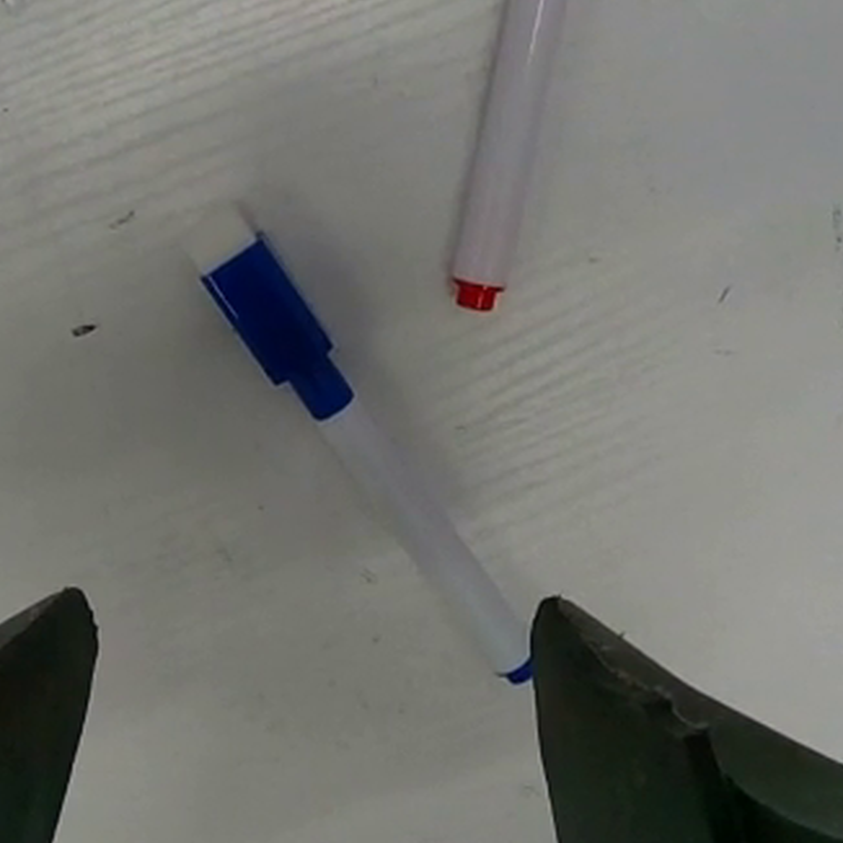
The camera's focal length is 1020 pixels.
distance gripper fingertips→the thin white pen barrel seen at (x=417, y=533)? 6.1 cm, roughly.
